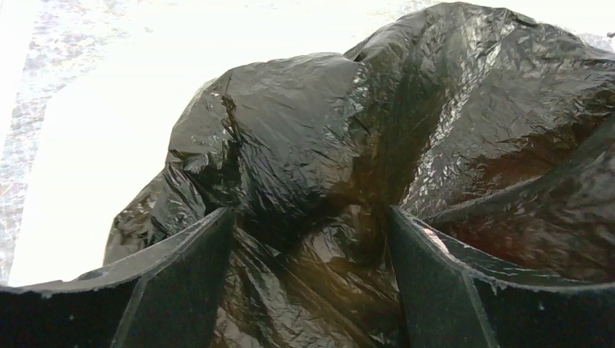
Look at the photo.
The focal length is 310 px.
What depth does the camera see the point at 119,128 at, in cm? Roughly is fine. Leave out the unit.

41

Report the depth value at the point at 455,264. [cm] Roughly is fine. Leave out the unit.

8

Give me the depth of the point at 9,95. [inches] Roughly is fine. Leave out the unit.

15

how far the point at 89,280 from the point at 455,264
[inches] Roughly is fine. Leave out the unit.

3

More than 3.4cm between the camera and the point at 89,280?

yes

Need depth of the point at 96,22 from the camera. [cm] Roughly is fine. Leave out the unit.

43

